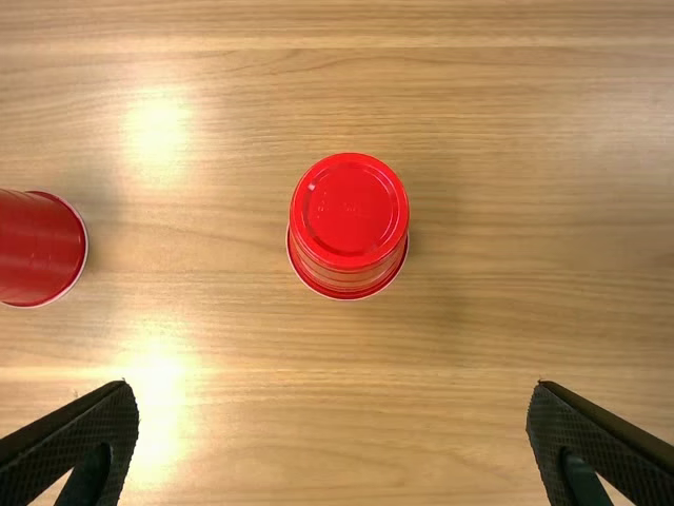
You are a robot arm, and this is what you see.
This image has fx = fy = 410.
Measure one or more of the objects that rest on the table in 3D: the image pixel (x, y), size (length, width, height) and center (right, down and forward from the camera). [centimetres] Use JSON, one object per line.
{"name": "red plastic cup", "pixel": [348, 238], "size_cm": [7.6, 7.2, 11.4], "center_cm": [0.9, -0.7, 26.9]}

